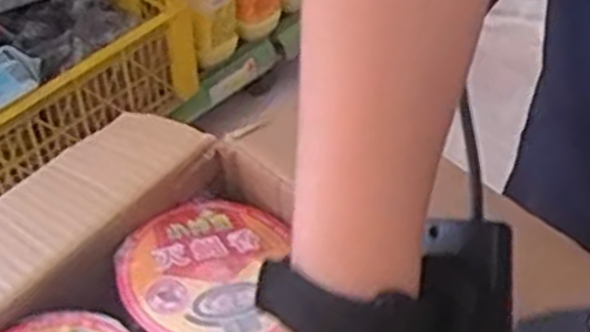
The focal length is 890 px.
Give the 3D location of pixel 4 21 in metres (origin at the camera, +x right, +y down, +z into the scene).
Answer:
(-0.360, -0.179, 1.073)

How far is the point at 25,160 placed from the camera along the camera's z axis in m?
0.980

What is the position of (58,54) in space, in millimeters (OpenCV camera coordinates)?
(-289, -136, 1065)

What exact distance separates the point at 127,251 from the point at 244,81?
79.6 centimetres

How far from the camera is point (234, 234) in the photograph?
1.503ft

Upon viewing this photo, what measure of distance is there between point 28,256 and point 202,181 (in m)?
0.099

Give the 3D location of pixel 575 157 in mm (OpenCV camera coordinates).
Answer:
(154, -5, 502)

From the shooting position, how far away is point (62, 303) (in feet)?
1.391

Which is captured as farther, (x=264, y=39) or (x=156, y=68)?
(x=264, y=39)

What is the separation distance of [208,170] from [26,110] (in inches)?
20.13

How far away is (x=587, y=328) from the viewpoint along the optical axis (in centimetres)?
28.1

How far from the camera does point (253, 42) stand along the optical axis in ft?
3.947

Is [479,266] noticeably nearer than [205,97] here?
Yes

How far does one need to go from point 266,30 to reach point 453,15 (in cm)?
93.7

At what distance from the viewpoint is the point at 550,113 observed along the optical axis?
49.6cm

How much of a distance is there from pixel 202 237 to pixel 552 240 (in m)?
0.184

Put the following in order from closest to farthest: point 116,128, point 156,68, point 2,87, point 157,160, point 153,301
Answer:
point 153,301, point 157,160, point 116,128, point 2,87, point 156,68

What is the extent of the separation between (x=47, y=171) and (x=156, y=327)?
0.147 m

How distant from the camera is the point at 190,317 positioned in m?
0.416

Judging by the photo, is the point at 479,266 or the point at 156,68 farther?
the point at 156,68

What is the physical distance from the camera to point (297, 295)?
1.064 feet

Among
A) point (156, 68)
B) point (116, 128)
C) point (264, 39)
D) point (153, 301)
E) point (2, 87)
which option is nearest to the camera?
point (153, 301)

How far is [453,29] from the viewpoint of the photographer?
0.953 ft
